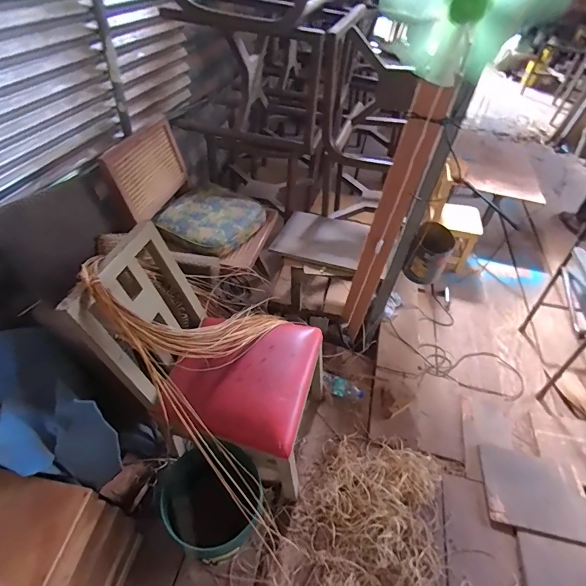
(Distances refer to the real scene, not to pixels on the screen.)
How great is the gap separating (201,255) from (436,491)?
1274mm

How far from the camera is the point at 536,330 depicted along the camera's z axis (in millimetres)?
1984

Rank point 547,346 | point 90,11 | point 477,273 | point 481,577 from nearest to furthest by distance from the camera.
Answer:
point 481,577
point 90,11
point 547,346
point 477,273

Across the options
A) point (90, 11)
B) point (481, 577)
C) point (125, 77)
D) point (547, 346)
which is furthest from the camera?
point (547, 346)

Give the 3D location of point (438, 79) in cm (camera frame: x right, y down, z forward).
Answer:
(40.2, -58.7, 103.3)

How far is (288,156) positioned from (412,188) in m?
0.752

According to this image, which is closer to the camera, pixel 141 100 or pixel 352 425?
pixel 352 425

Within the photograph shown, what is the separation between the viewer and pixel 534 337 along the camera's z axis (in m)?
1.991

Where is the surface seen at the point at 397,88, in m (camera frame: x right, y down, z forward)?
(0.531, -1.039, 1.903)

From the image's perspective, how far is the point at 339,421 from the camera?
154.0 cm

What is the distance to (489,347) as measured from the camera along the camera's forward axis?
6.228 ft

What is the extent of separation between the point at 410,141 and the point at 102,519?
4.812 ft

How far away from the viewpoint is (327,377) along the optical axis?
5.484 feet

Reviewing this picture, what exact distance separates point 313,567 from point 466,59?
1590mm

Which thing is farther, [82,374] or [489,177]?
[489,177]

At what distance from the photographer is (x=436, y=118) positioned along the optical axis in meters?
1.121

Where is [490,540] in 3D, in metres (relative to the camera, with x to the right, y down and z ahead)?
(0.681, 0.855, 1.288)

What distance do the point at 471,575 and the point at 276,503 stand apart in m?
0.677

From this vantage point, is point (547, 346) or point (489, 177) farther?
point (489, 177)

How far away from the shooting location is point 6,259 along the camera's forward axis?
1.313m

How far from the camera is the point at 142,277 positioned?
1137 mm

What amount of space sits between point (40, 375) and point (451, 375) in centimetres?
168.6

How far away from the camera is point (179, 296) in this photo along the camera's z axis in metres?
1.306
